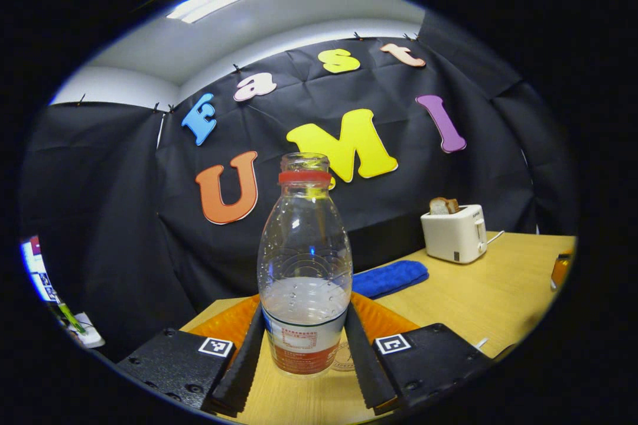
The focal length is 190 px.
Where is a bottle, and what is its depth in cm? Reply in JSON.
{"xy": [305, 266], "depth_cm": 9.2}
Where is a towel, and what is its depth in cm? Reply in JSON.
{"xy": [386, 279], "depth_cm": 41.9}
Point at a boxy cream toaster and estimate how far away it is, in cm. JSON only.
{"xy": [455, 231], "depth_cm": 37.3}
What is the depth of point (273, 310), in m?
0.096
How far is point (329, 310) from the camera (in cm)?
9.4
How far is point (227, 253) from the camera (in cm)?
66.4
